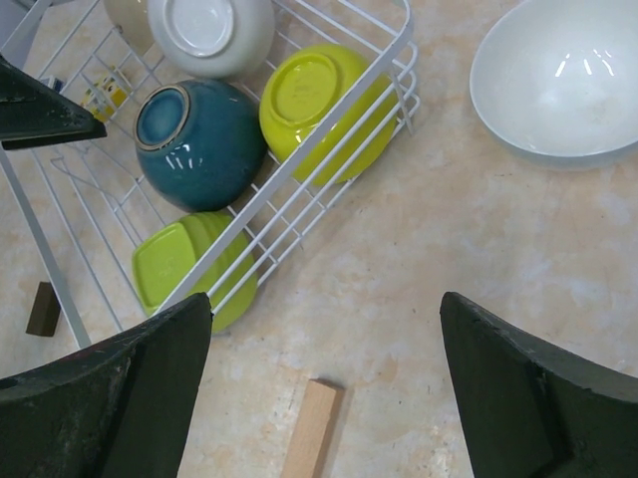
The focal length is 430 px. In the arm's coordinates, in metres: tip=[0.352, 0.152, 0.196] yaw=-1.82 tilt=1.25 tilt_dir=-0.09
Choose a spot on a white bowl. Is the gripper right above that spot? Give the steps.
White bowl: at (582, 70)
Where the gripper would land: (438, 350)
Gap right in the picture ≈ 0.117 m
Gap up in the picture ≈ 0.173 m
Picture right, in the arm's axes = (cos(yaw), sin(yaw)) = (cos(-1.82), sin(-1.82)) = (-0.247, -0.969)
Picture up, in the arm's axes = (-sin(yaw), cos(yaw)) = (0.969, -0.247)
Move = gap right × picture right + gap up × picture up = 0.117 × (-0.247, -0.969) + 0.173 × (0.969, -0.247) = (0.139, -0.156) m
New position = tip + move = (0.352, 0.152) + (0.139, -0.156) = (0.491, -0.004) m
Length of the move = √(0.139² + (-0.156)²) = 0.209 m
Lined up (within 0.02 m)? 0.209 ≥ 0.02, so no
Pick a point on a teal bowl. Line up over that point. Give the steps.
Teal bowl: at (203, 144)
Where the gripper would land: (438, 350)
Gap right in the picture ≈ -0.154 m
Gap up in the picture ≈ 0.155 m
Picture right, in the arm's axes = (cos(yaw), sin(yaw)) = (cos(-1.82), sin(-1.82)) = (-0.247, -0.969)
Picture up, in the arm's axes = (-sin(yaw), cos(yaw)) = (0.969, -0.247)
Move = gap right × picture right + gap up × picture up = -0.154 × (-0.247, -0.969) + 0.155 × (0.969, -0.247) = (0.188, 0.111) m
New position = tip + move = (0.352, 0.152) + (0.188, 0.111) = (0.540, 0.263) m
Length of the move = √(0.188² + 0.111²) = 0.218 m
Lined up already (within 0.02 m)? 0.218 ≥ 0.02, so no
